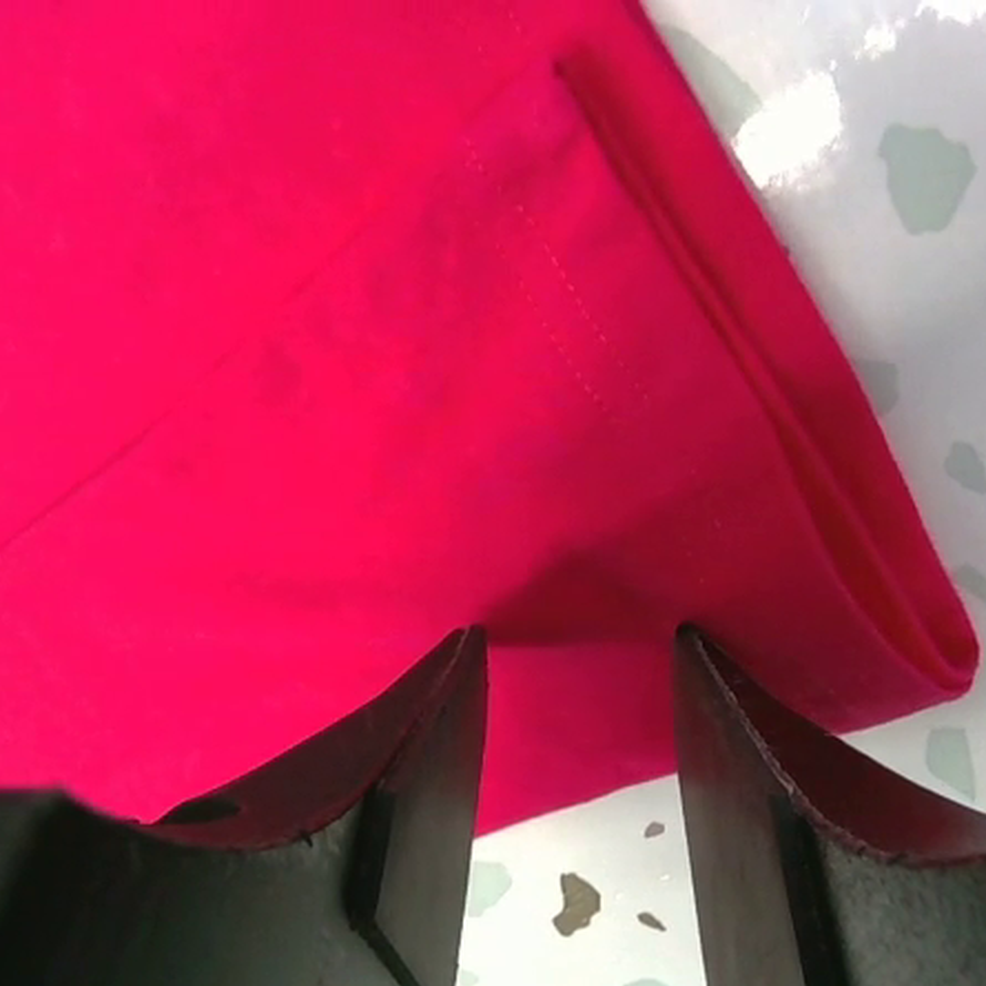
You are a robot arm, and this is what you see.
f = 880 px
How far ahead along the tool axis is the red cloth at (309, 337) from the TCP (cm)?
Around 4.3 cm.
The red cloth sideways from the fingers: how far (cm)?
Left by 4.7 cm.
